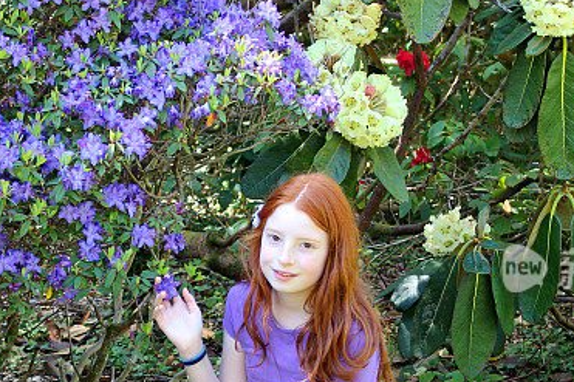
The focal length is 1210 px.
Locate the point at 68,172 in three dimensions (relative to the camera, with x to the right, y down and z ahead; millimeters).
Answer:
(-378, -32, 2086)

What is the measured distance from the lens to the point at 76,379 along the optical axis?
292 centimetres

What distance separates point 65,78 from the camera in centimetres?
228

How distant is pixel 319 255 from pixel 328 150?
0.42 metres

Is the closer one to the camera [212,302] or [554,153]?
[554,153]

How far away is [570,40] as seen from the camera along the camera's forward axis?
9.64 ft

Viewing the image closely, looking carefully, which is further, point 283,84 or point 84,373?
point 84,373

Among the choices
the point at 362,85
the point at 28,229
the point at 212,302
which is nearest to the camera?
the point at 28,229

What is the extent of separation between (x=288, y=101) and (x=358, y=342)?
1.65 feet

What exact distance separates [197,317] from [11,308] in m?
0.37

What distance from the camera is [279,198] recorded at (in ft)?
7.87

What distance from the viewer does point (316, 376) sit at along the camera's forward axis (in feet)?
7.75

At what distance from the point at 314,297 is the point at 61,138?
62 centimetres

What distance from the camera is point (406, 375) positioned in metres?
4.53

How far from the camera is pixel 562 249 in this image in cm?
317

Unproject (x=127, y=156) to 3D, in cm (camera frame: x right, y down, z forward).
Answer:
(-29, -6, 217)

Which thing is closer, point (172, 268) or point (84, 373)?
point (172, 268)

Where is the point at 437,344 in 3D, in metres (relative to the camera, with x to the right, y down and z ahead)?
(0.40, 0.41, 3.25)

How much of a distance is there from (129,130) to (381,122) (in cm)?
72

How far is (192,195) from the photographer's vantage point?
258 centimetres

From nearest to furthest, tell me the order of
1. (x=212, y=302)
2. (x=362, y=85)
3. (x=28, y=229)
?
(x=28, y=229) < (x=362, y=85) < (x=212, y=302)

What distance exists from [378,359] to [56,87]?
832 mm

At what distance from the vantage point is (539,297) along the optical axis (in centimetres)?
310
